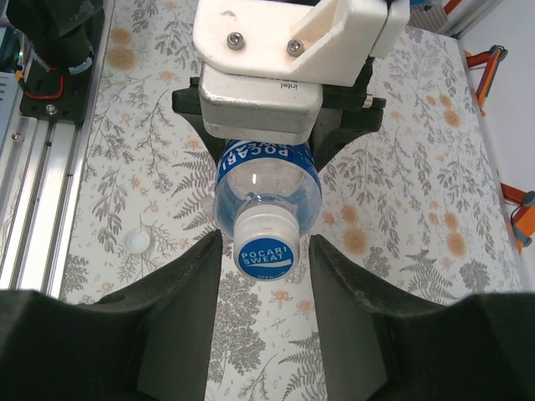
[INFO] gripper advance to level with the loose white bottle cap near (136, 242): 131 millimeters
